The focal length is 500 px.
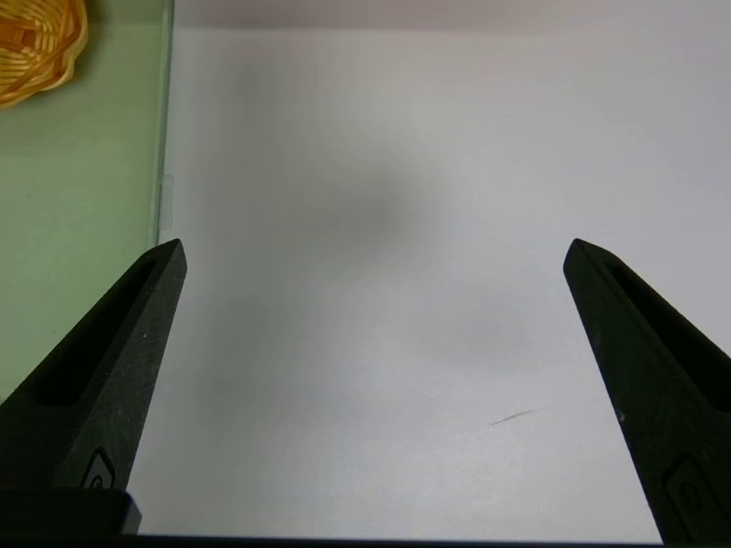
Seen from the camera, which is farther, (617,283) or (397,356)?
(397,356)

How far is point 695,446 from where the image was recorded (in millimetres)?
76

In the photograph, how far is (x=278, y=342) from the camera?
10.61 inches

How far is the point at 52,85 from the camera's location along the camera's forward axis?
0.753ft

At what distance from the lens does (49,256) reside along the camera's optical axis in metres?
0.269

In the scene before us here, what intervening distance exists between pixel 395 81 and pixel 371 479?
0.713ft

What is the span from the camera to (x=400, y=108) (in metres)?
0.273

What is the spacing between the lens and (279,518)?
0.877 feet

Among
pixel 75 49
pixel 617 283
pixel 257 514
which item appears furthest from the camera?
pixel 257 514

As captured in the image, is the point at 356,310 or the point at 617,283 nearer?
the point at 617,283

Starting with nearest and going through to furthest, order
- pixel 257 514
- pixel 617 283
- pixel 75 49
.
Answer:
pixel 617 283 → pixel 75 49 → pixel 257 514

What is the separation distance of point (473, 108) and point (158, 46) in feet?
0.590

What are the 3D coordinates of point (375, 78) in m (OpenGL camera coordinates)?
(0.005, 0.107, -0.273)

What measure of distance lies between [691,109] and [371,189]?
0.174 meters

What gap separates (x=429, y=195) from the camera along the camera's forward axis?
272 mm

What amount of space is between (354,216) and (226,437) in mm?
141

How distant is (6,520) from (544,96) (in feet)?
0.944

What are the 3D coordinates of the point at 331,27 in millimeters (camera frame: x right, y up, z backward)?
(-19, 137, -274)

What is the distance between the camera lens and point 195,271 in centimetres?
27.0

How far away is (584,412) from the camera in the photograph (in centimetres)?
26.9

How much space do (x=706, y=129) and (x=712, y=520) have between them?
0.264 metres

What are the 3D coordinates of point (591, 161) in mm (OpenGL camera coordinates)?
(120, 60, -272)
